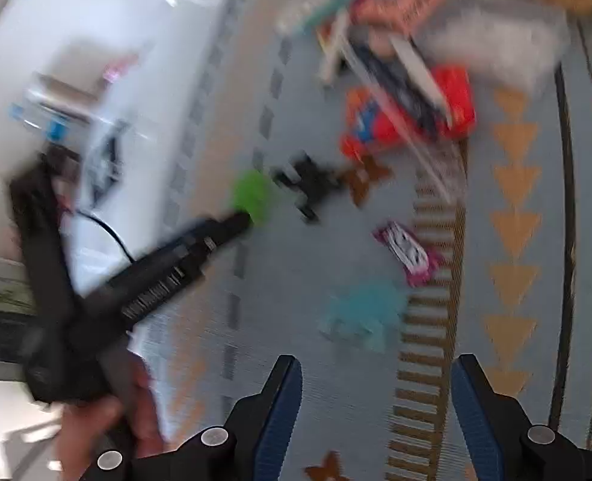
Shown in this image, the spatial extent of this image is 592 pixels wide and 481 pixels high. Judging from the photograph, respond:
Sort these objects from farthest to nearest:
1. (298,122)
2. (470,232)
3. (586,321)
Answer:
(298,122) > (470,232) > (586,321)

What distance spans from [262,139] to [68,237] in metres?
0.580

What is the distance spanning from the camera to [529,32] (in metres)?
0.159

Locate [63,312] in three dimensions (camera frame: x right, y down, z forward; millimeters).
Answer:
(-117, 32, 156)

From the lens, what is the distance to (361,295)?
0.211 metres

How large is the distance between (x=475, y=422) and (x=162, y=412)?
0.340 meters

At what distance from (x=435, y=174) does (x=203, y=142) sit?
248mm

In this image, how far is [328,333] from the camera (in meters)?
0.221

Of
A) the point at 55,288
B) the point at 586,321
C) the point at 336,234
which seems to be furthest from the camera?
the point at 336,234

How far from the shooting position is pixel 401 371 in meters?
0.186

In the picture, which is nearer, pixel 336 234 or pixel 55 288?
pixel 55 288

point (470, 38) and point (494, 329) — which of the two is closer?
point (494, 329)

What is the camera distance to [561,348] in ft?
0.442

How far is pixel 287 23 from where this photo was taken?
31.1cm

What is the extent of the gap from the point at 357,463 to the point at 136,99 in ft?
1.998

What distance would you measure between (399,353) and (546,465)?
13.8 centimetres

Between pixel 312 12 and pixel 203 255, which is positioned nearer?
pixel 203 255

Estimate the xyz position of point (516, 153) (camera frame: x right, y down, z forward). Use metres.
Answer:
(0.113, -0.049, 0.168)

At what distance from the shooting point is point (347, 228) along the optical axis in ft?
0.747

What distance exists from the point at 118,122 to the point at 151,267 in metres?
0.543

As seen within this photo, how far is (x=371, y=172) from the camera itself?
22.4cm

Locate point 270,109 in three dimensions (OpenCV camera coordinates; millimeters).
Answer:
(-25, -111, 303)

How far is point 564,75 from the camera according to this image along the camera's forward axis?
155mm
